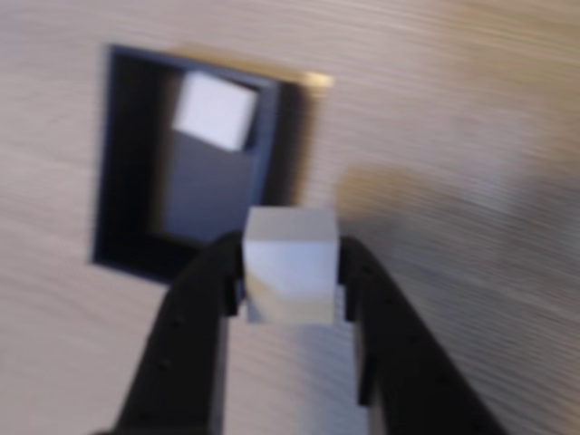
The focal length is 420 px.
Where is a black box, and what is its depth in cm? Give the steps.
Position in the image: (136, 163)
Edges: (104, 157), (288, 188)
Size in the image = √((288 - 104)² + (188 - 157)²) = 187 px
True size ≈ 7.0 cm
Depth = focal length × true size / size in the image = 420 × 7.0 / 187 = 15.7 cm
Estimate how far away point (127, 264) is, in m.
0.149
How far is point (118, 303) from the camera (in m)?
0.183
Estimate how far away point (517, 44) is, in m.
0.127
